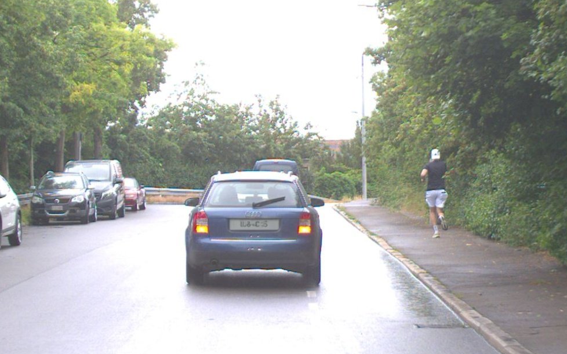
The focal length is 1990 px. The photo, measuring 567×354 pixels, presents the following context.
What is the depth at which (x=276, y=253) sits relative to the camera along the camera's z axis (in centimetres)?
2406

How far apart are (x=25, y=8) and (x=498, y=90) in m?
19.3

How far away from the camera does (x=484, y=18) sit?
23.3m

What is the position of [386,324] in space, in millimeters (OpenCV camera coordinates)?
(1006, 1430, 19389)

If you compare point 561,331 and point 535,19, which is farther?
point 535,19

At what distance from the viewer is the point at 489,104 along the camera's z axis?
25.7 meters

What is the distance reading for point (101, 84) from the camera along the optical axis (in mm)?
70666

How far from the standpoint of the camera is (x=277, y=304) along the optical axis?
21.9 metres

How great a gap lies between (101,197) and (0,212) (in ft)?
66.1

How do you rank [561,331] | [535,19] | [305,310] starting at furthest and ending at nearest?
[535,19]
[305,310]
[561,331]

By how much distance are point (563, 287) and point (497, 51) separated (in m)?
2.88

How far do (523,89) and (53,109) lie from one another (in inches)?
1461

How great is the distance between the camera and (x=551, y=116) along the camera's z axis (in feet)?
79.7

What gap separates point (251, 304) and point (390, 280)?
4827 millimetres

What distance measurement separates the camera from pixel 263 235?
2419cm

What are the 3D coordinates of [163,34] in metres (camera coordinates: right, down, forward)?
(-4.39, -5.21, 73.10)

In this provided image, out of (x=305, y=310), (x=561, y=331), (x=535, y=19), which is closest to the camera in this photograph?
(x=561, y=331)

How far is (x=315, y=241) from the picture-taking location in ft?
79.4

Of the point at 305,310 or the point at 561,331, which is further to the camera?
the point at 305,310

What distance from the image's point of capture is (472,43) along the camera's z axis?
23.2 meters

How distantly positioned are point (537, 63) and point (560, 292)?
9.31 feet

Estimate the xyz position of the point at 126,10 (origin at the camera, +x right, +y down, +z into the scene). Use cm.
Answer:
(-584, -615, 7372)
